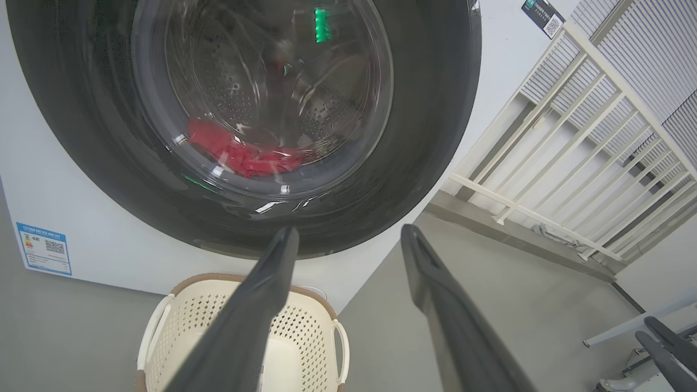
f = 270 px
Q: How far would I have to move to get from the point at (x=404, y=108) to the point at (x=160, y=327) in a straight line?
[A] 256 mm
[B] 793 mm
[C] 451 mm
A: C
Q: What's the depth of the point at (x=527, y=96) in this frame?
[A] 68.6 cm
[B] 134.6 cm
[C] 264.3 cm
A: B
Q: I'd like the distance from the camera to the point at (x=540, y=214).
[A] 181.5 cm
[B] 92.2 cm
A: A
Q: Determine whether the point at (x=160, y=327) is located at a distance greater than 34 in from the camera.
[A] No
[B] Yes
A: A
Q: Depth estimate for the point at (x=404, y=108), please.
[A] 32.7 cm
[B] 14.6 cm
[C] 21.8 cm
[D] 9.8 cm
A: A
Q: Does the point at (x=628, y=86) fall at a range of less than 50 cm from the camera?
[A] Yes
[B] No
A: B
